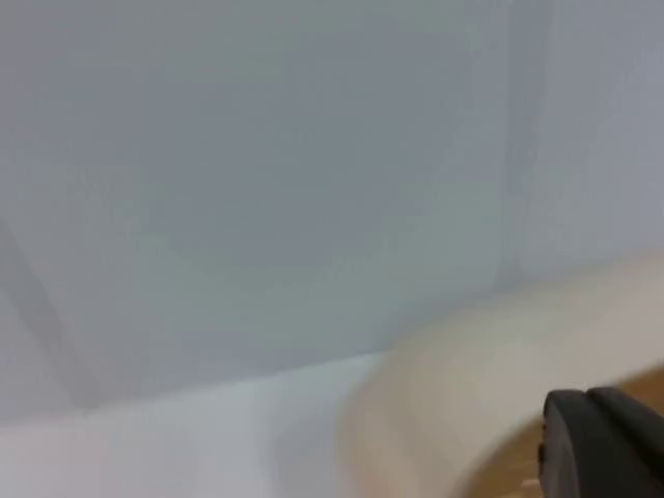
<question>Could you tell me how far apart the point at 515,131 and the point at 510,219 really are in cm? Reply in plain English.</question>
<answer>Best guess: 9 centimeters.</answer>
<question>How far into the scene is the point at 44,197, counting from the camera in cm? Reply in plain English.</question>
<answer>It's about 41 centimeters away.</answer>
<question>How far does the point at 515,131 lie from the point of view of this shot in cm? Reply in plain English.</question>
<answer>48 centimeters, roughly.</answer>
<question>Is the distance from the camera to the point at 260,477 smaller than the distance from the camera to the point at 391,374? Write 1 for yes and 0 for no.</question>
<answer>0</answer>
